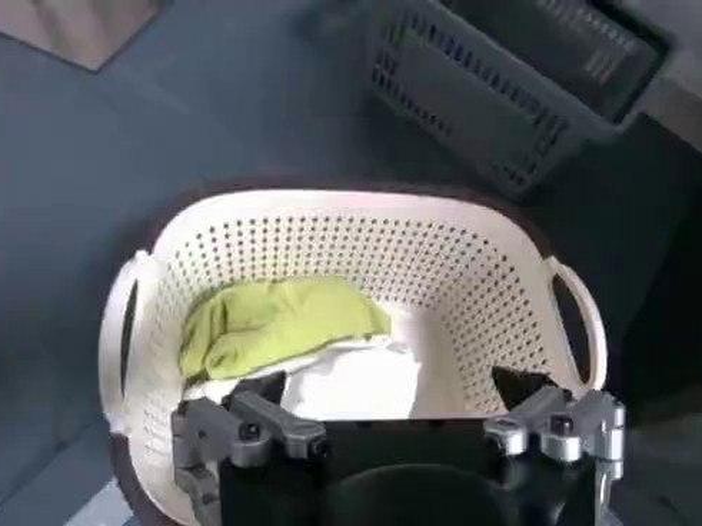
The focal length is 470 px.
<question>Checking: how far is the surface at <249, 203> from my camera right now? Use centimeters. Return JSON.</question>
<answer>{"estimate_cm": 46.2}</answer>
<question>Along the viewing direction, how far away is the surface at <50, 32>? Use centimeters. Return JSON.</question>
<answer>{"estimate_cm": 89.1}</answer>
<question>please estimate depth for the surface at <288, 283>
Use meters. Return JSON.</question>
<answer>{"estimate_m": 0.561}</answer>
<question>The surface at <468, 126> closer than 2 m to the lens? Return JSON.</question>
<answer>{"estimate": true}</answer>
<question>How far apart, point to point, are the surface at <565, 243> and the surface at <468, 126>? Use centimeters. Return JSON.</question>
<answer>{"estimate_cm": 26.4}</answer>
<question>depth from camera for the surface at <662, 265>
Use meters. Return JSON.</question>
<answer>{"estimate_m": 0.805}</answer>
